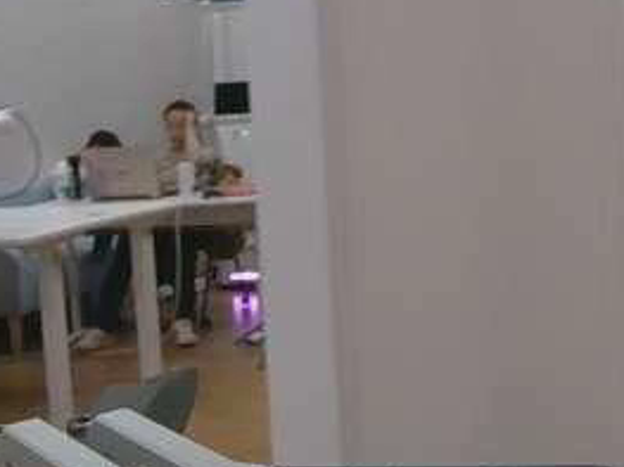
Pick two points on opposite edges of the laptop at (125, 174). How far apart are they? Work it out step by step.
True size ≈ 35.2 cm
Opposite edges: (81, 174), (155, 174)
Size in the image = 155 - 81 = 74 px
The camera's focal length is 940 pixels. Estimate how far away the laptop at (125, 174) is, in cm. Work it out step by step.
Depth = focal length × true size / size in the image = 940 × 35.2 / 74 = 447.1 cm
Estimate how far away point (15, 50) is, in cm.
520.8
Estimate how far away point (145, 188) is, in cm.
417.9
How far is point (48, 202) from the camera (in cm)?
429.3
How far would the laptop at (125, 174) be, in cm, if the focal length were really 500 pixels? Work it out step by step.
Depth = focal length × true size / size in the image = 500 × 35.2 / 74 = 237.8 cm
